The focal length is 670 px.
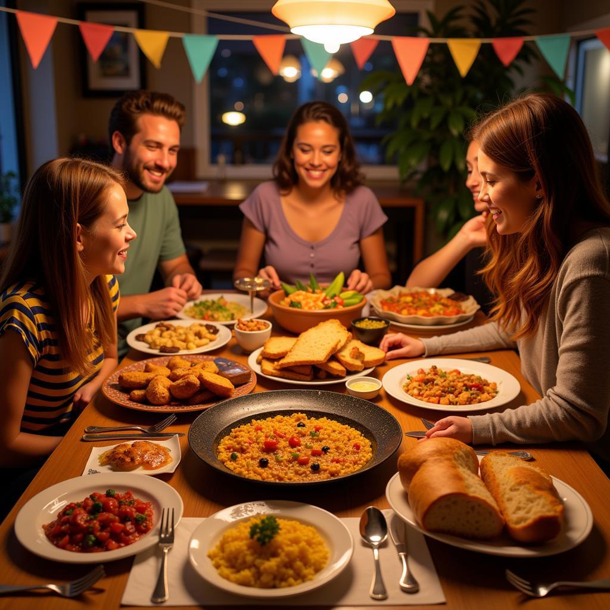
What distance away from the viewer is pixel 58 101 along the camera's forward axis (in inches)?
209

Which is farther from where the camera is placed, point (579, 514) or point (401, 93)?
point (401, 93)

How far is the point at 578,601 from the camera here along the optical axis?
0.97 meters

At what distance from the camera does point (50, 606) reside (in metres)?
0.96

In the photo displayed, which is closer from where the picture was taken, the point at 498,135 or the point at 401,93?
the point at 498,135

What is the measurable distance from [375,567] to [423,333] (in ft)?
4.08

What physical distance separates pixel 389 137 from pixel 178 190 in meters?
1.68

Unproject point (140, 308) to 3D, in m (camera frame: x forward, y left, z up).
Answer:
(2.40, 0.59, -0.01)

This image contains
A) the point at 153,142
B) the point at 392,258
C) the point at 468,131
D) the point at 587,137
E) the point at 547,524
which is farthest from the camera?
the point at 392,258

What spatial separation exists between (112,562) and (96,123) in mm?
5528

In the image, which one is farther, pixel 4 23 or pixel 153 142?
pixel 4 23

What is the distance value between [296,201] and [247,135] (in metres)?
3.69

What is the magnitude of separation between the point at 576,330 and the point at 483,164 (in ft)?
1.50

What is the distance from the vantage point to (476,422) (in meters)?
1.41

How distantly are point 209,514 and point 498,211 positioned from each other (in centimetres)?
100

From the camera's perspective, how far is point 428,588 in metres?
1.00

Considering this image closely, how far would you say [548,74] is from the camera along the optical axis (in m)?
5.66

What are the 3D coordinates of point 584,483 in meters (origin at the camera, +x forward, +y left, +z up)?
(1.27, -0.53, -0.34)

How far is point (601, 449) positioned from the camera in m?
1.81

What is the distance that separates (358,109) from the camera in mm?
7035

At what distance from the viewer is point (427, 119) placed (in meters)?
4.80

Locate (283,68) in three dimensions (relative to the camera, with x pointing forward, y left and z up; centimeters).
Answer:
(583, 19, 206)

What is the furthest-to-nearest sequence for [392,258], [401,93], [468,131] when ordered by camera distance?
[392,258]
[401,93]
[468,131]
